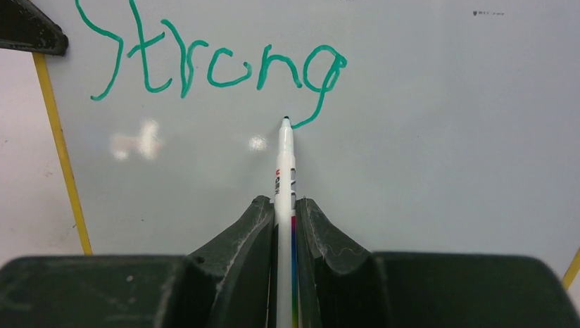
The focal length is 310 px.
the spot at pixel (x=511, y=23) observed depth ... 150 mm
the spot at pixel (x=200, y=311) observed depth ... 39 mm
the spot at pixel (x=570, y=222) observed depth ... 187 mm
